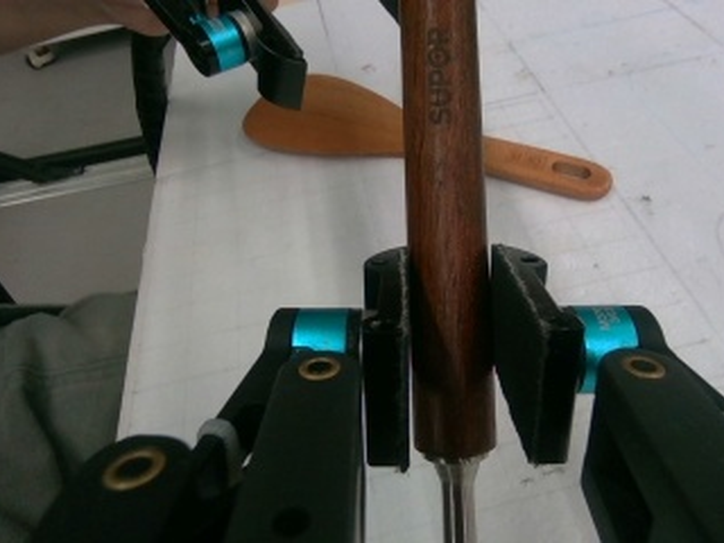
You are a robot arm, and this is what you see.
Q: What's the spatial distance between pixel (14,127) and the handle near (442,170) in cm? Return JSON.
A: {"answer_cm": 193.7}
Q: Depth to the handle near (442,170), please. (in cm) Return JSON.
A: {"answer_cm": 8.9}
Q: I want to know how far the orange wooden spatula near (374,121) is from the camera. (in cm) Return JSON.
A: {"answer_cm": 29.7}
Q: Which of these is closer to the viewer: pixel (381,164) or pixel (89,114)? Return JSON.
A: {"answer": "pixel (381,164)"}
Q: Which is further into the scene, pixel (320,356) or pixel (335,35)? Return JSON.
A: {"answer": "pixel (335,35)"}
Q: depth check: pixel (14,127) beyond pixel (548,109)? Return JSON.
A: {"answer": true}
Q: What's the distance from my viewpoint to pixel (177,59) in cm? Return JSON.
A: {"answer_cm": 39.6}
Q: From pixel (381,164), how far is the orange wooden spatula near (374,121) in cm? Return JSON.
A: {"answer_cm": 3.3}
